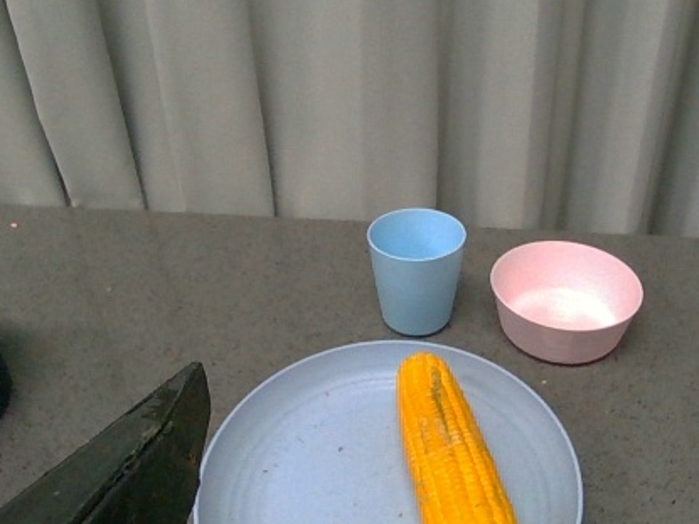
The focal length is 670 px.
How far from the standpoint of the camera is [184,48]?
618mm

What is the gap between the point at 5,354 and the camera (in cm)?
56.9

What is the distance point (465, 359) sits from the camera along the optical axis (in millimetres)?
483

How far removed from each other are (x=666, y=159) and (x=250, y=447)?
50.1 centimetres

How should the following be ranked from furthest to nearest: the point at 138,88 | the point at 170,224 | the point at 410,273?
the point at 170,224 → the point at 138,88 → the point at 410,273

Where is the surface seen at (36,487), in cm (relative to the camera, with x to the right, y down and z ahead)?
(-3.4, 2.4, 7.7)

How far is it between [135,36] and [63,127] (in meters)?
0.123

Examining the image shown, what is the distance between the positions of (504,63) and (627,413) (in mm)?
329

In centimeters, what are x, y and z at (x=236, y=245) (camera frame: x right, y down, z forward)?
(-11.2, -1.8, 68.9)

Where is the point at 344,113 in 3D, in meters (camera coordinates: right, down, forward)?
(-0.004, -0.145, 0.653)

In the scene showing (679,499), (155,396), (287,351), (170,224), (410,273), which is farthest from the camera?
(170,224)

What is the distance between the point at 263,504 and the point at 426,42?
0.413m

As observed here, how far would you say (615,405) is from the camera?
0.473m

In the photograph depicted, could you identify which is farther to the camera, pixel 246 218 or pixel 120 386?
pixel 246 218

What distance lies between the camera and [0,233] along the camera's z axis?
733 millimetres

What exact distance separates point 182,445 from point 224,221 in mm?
650

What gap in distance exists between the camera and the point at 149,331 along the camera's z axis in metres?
0.583

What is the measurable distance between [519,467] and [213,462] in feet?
0.627

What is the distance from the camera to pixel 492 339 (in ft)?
1.792

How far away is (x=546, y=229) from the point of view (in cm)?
71.5

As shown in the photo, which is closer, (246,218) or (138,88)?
(138,88)

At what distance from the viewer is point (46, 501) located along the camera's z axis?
0.075 m

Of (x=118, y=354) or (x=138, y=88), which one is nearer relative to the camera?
(x=118, y=354)
